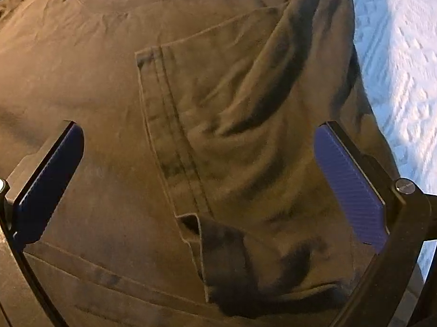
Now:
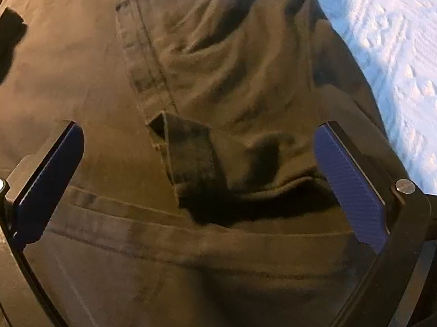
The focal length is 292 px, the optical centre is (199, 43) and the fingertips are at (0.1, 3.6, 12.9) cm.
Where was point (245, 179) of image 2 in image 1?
[275, 284]
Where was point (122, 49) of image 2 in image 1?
[146, 120]
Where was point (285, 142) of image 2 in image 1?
[317, 249]
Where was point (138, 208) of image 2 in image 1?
[165, 295]
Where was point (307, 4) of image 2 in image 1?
[354, 94]
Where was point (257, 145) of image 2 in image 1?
[291, 254]
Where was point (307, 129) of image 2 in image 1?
[338, 233]
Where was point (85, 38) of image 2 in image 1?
[102, 92]
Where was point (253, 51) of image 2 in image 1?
[292, 144]
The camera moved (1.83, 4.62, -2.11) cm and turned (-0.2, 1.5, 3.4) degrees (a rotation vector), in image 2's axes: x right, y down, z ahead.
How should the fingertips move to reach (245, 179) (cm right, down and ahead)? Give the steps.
In image 1: (275, 284)
Lens distortion: too large to triangulate
Depth ≈ 11.7 cm
Right of the camera ≈ 2.0 cm
Down from the camera ≈ 6.0 cm
Offset = (right, down, depth) − fingertips = (2.0, 6.0, 11.7) − (0.1, 3.6, 12.9) = (1.9, 2.4, -1.2) cm
Between the fingers? no
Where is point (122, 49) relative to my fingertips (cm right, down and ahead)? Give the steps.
In image 1: (146, 120)
Lens distortion: small
Corrected for the turn = (146, 120) rotated by (0.2, -1.5, -3.4) degrees = (143, 123)
Disparity in y = 123 − 49 = 74 px
Pixels from centre = 123 − 43 = 80 px
Depth = (focal length × move down − pixels from centre × move ahead) / disparity = (292 × 4.62 − 80 × (-2.11)) / 74 = (1349.04 − (-168.8)) / 74 = 1517.84 / 74 = 20.5 cm
Right of the camera = (x − centre x) × depth / focal length = (122 − 199) × 20.5 / 292 = -5.4 cm
Down from the camera = (y − centre y) × depth / focal length = (49 − 43) × 20.5 / 292 = 0.4 cm
Offset = (right, down, depth) − fingertips = (-5.4, 0.4, 20.5) − (0.1, 3.6, 12.9) = (-5.5, -3.2, 7.6) cm
Between the fingers? no
